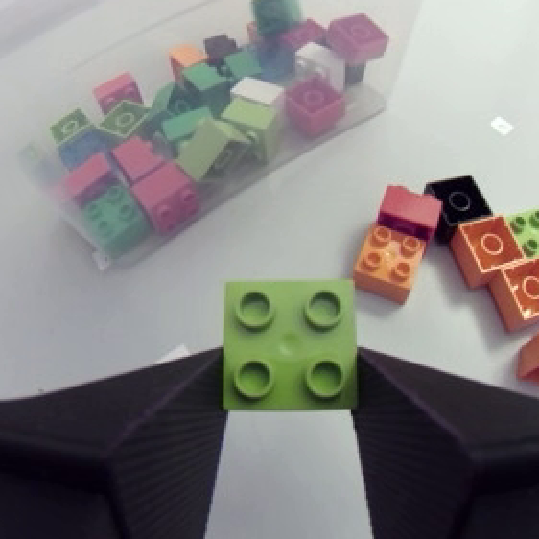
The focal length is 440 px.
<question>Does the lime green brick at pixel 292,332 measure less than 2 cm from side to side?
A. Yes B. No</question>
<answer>B</answer>
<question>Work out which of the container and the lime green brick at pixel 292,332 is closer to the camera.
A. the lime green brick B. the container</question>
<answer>A</answer>
